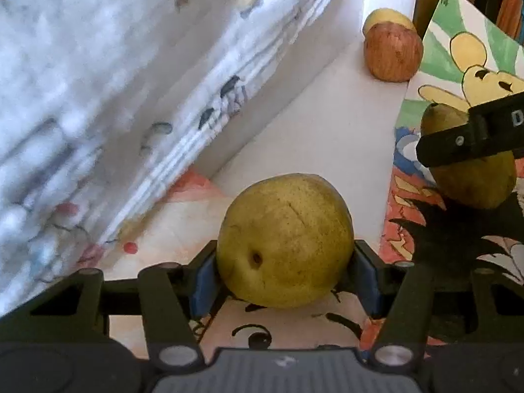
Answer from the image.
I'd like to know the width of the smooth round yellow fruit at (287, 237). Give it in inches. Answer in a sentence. To grasp the smooth round yellow fruit at (287, 237), the gripper must open about 1.9 in.
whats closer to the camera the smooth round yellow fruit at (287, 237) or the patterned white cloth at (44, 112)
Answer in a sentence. In the depth comparison of the smooth round yellow fruit at (287, 237) and the patterned white cloth at (44, 112), the closer one is the patterned white cloth.
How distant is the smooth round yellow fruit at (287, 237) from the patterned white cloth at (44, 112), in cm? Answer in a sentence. The distance separating the patterned white cloth at (44, 112) and the smooth round yellow fruit at (287, 237) is roughly 8.2 cm.
